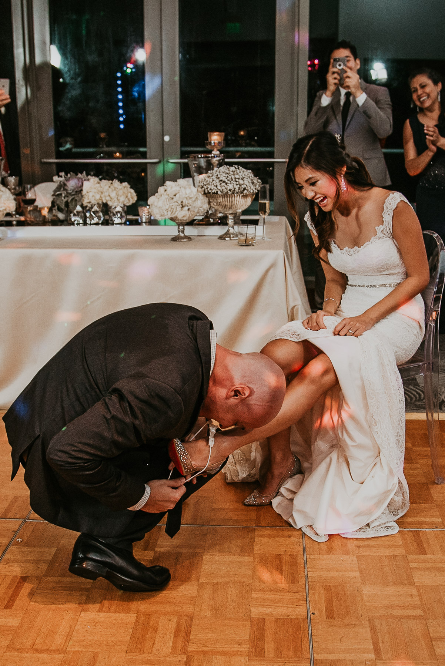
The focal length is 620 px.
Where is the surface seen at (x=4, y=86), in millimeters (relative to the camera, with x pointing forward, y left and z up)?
(4582, 1620, 1835)

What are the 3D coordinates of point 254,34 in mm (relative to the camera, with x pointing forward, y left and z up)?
(4594, -236, 2232)

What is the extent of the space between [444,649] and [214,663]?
1.62ft

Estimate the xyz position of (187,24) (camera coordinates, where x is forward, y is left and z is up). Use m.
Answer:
(4.60, 0.26, 2.31)

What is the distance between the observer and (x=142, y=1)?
4.57m

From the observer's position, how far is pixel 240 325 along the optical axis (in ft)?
8.13

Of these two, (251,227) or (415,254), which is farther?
(251,227)

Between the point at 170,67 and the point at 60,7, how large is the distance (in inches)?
37.6

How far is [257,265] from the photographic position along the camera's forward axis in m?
2.38

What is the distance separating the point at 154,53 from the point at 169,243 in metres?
2.72

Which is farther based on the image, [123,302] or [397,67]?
[397,67]

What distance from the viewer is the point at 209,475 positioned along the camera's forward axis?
1.58 meters

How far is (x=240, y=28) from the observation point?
4.61 m

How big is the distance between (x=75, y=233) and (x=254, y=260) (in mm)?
884

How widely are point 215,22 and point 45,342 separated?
323 centimetres

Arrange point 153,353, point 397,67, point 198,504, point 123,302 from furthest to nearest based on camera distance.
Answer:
point 397,67
point 123,302
point 198,504
point 153,353

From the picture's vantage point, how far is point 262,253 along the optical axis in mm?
2369

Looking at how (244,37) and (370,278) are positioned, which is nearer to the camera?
(370,278)

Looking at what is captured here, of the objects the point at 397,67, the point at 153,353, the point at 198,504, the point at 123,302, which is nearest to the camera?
the point at 153,353

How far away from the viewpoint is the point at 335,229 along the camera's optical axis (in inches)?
82.7

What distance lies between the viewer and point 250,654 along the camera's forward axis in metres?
1.32

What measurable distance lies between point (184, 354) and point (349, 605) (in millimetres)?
744

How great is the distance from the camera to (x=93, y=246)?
2465mm
